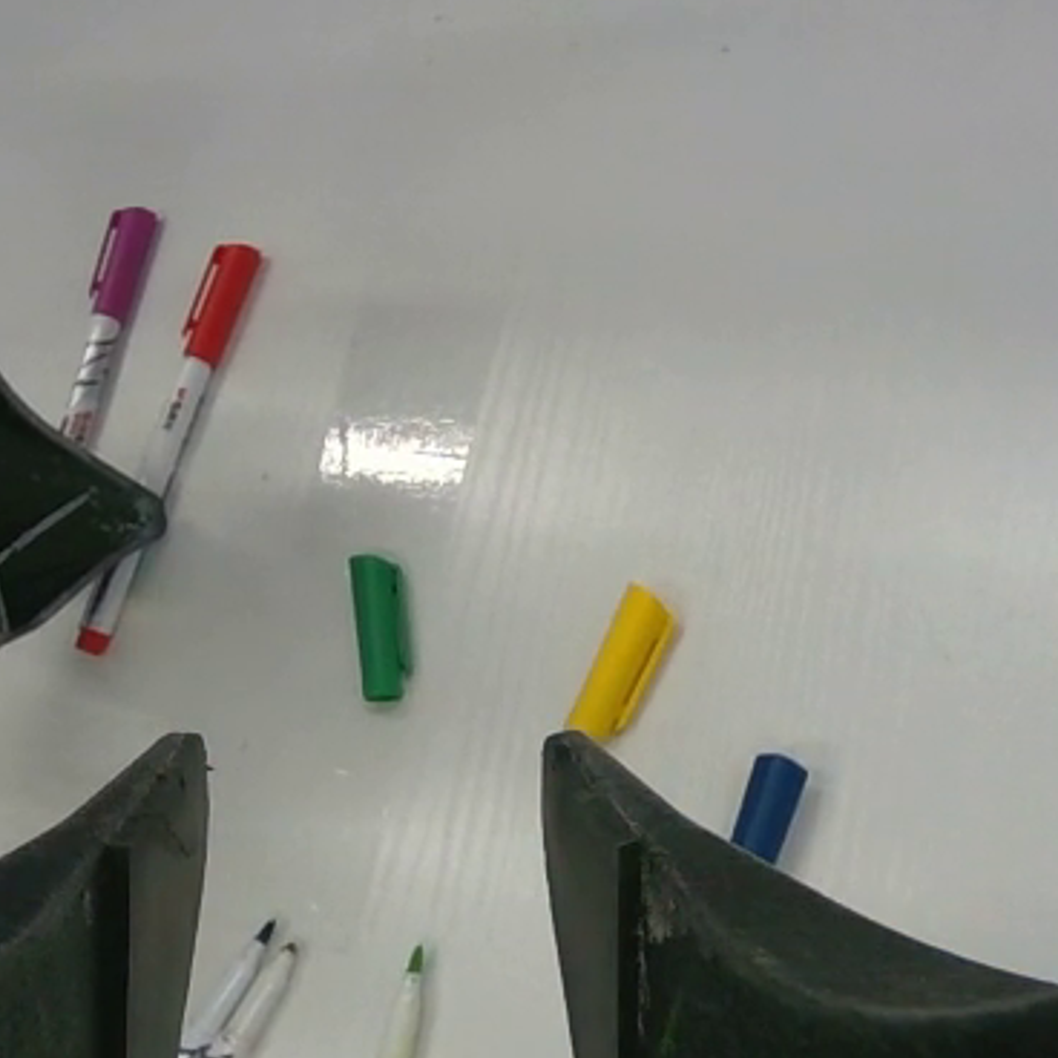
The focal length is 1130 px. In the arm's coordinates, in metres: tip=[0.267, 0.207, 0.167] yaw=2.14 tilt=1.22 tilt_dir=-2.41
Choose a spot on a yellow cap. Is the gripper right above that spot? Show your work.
Yellow cap: pixel (639, 633)
Where the gripper would land: (636, 858)
Error right in the image ≈ 0.007 m
Error up in the image ≈ 0.054 m
Image right, in the arm's axes = (cos(yaw), sin(yaw)) = (cos(2.14), sin(2.14)) = (-0.539, 0.842)
Image up, in the arm's axes = (-sin(yaw), cos(yaw)) = (-0.842, -0.539)
Move = error right × image right + error up × image up = 0.007 × (-0.539, 0.842) + 0.054 × (-0.842, -0.539) = (-0.049, -0.023) m
Goal = tip + move = (0.267, 0.207) + (-0.049, -0.023) = (0.218, 0.184) m
Distance to move = √((-0.049)² + (-0.023)²) = 0.054 m
Lined up (within 0.02 m)? 0.054 ≥ 0.02, so no
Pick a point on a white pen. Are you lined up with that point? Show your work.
White pen: pixel (237, 1039)
Where the gripper would land: (636, 858)
Error right in the image ≈ -0.113 m
Error up in the image ≈ -0.044 m
Image right, in the arm's axes = (cos(yaw), sin(yaw)) = (cos(2.14), sin(2.14)) = (-0.539, 0.842)
Image up, in the arm's axes = (-sin(yaw), cos(yaw)) = (-0.842, -0.539)
Move = error right × image right + error up × image up = -0.113 × (-0.539, 0.842) + (-0.044) × (-0.842, -0.539) = (0.098, -0.071) m
Goal = tip + move = (0.267, 0.207) + (0.098, -0.071) = (0.365, 0.136) m
Distance to move = √(0.098² + (-0.071)²) = 0.121 m
Lined up (within 0.02 m)? 0.121 ≥ 0.02, so no
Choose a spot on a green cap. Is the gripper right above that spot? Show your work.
Green cap: pixel (378, 590)
Where the gripper would land: (636, 858)
Error right in the image ≈ -0.064 m
Error up in the image ≈ 0.076 m
Image right, in the arm's axes = (cos(yaw), sin(yaw)) = (cos(2.14), sin(2.14)) = (-0.539, 0.842)
Image up, in the arm's axes = (-sin(yaw), cos(yaw)) = (-0.842, -0.539)
Move = error right × image right + error up × image up = -0.064 × (-0.539, 0.842) + 0.076 × (-0.842, -0.539) = (-0.029, -0.095) m
Goal = tip + move = (0.267, 0.207) + (-0.029, -0.095) = (0.238, 0.112) m
Distance to move = √((-0.029)² + (-0.095)²) = 0.099 m
Lined up (within 0.02 m)? 0.099 ≥ 0.02, so no
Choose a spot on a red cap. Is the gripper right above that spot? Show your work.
Red cap: pixel (231, 268)
Where the gripper would land: (636, 858)
Error right in the image ≈ -0.114 m
Error up in the image ≈ 0.191 m
Image right, in the arm's axes = (cos(yaw), sin(yaw)) = (cos(2.14), sin(2.14)) = (-0.539, 0.842)
Image up, in the arm's axes = (-sin(yaw), cos(yaw)) = (-0.842, -0.539)
Move = error right × image right + error up × image up = -0.114 × (-0.539, 0.842) + 0.191 × (-0.842, -0.539) = (-0.099, -0.199) m
Goal = tip + move = (0.267, 0.207) + (-0.099, -0.199) = (0.168, 0.008) m
Distance to move = √((-0.099)² + (-0.199)²) = 0.222 m
Lined up (within 0.02 m)? 0.222 ≥ 0.02, so no
